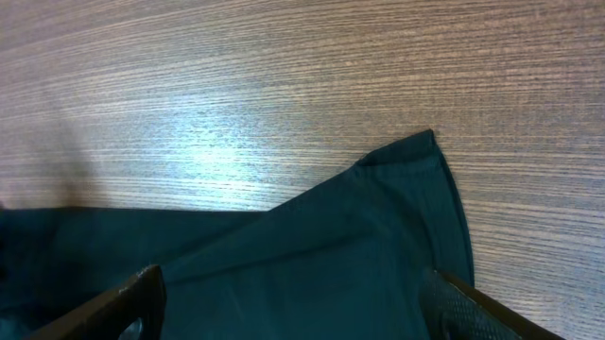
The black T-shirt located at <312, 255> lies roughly 10.3 cm from the fingertips.
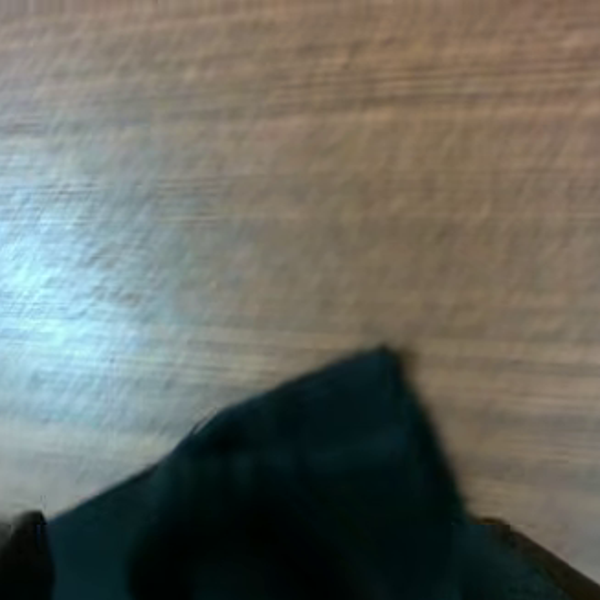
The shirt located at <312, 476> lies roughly 2.8 cm from the fingertips.
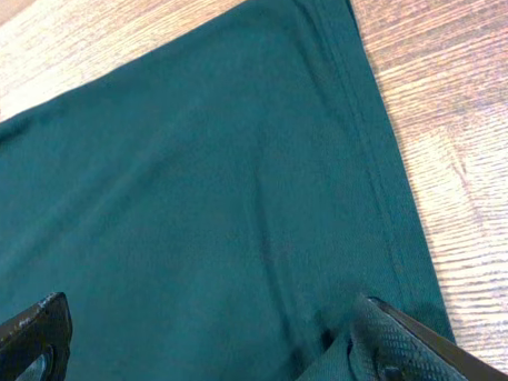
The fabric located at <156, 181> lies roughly 18.8 cm from the fingertips.
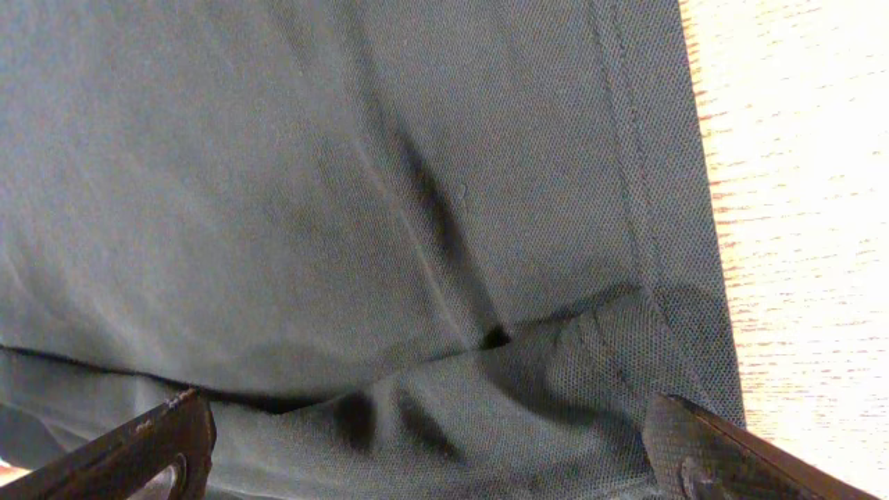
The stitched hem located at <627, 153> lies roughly 7.9 cm from the fingertips.
